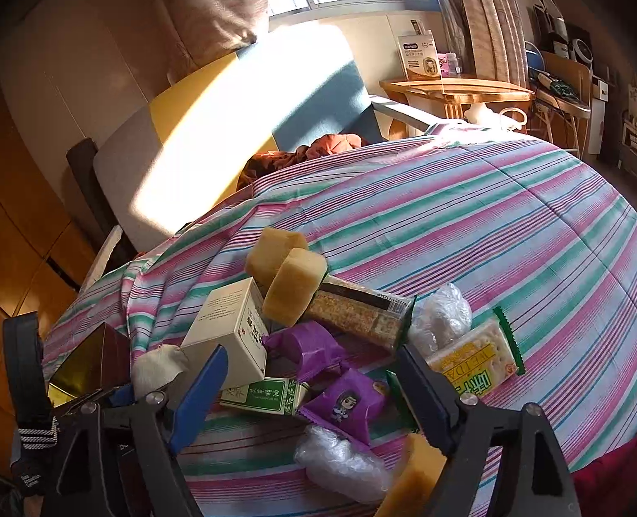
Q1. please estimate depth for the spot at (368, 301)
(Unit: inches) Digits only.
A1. 8.6

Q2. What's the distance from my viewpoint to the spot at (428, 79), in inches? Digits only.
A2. 31.3

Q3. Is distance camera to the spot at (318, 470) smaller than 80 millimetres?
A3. no

